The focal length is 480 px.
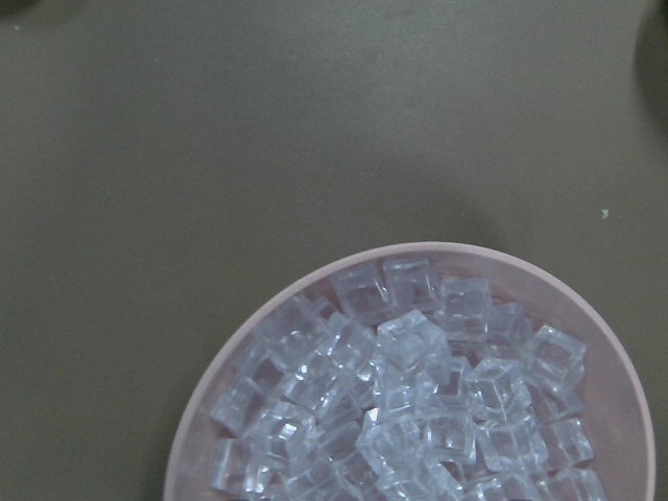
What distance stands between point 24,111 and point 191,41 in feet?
0.312

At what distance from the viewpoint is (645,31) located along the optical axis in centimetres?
29.8

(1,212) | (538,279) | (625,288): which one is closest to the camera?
(538,279)

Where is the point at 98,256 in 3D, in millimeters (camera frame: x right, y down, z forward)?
(-128, 4, 262)

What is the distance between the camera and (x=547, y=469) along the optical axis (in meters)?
0.226

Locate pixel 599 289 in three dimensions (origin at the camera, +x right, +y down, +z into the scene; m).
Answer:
(0.166, 0.026, 0.303)

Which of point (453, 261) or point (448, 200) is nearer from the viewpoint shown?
point (453, 261)

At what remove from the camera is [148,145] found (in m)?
0.263

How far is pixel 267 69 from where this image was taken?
0.269m

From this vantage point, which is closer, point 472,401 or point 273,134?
point 472,401

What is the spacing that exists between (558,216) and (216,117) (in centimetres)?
21.2

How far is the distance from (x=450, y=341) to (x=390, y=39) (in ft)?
0.569

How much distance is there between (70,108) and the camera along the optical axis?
256mm

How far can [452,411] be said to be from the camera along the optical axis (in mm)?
225

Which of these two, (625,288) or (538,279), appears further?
(625,288)

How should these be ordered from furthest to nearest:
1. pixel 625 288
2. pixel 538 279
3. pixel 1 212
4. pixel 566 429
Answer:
1. pixel 625 288
2. pixel 1 212
3. pixel 566 429
4. pixel 538 279

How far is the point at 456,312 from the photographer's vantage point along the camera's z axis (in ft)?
0.734

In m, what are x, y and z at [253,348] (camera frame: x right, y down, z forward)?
(-0.036, 0.044, 0.213)

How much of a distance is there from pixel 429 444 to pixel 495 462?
0.031 metres

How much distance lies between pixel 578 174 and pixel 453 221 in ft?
0.279

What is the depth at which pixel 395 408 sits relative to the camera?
22.0 cm

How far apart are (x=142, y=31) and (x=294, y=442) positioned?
8.90 inches

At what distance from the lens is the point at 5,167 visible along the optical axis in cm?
25.3
